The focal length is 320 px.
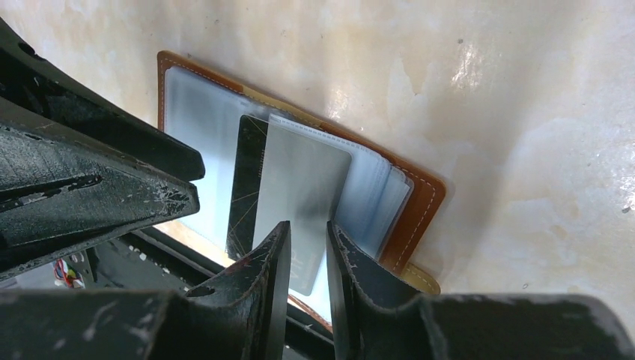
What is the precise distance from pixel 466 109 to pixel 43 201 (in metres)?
0.149

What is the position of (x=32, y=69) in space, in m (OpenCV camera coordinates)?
(-0.107, -0.042, 0.120)

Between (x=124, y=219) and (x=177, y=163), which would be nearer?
(x=124, y=219)

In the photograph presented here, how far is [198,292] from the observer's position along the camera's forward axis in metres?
0.072

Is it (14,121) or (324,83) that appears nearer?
(14,121)

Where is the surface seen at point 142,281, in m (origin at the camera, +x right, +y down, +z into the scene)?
(-0.165, 0.093, 0.302)

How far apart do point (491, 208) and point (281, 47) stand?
4.21 inches

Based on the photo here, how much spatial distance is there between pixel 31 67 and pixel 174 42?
0.072m

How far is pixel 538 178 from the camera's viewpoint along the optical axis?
0.341 ft

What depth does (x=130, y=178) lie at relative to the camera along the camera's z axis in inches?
4.62

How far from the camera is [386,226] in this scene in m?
0.134

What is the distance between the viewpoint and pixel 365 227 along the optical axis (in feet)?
0.455

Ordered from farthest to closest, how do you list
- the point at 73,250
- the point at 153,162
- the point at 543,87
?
the point at 153,162, the point at 73,250, the point at 543,87

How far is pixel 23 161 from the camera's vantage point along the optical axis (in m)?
0.104

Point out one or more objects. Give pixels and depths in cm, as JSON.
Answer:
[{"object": "grey card", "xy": [299, 181], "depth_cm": 14.7}, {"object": "dark card", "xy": [246, 172], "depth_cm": 16.0}]

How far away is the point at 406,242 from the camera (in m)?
0.134

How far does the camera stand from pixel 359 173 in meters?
0.133

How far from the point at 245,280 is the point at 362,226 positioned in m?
0.069
